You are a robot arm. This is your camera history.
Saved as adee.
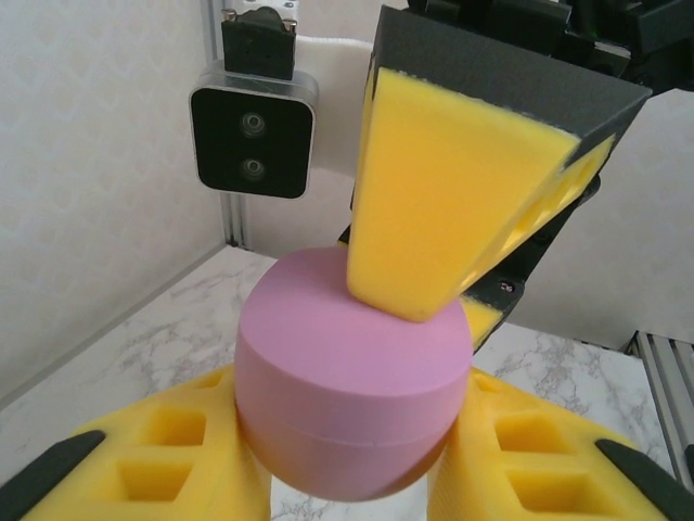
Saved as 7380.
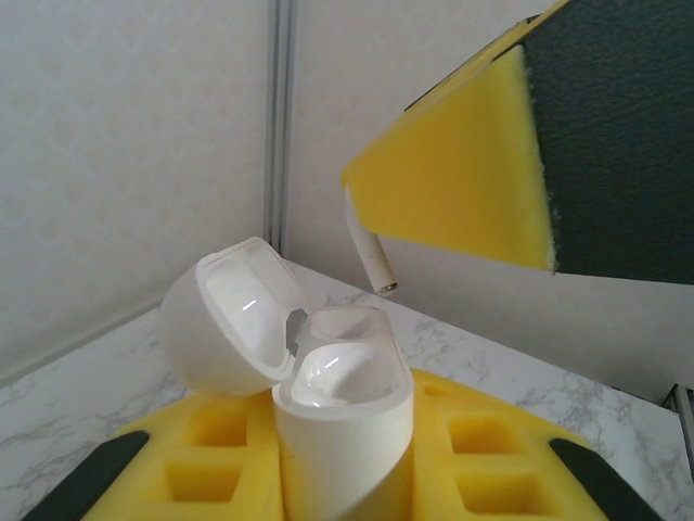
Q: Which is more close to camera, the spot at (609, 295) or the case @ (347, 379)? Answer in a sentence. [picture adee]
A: In the comparison between the spot at (609, 295) and the case @ (347, 379), the closer to the camera is the case @ (347, 379).
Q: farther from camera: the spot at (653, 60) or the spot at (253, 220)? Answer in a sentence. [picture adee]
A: Of the two, the spot at (653, 60) and the spot at (253, 220), the farther is the spot at (253, 220).
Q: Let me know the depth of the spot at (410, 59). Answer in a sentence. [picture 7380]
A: The range from the camera to the spot at (410, 59) is 64.5 cm.
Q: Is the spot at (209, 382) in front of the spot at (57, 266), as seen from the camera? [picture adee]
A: yes
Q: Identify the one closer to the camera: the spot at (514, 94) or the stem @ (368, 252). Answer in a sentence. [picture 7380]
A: Comparing the spot at (514, 94) with the stem @ (368, 252), the nearer to the camera is the spot at (514, 94).
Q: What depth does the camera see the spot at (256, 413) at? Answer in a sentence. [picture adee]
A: The camera sees the spot at (256, 413) at a depth of 6.5 cm.
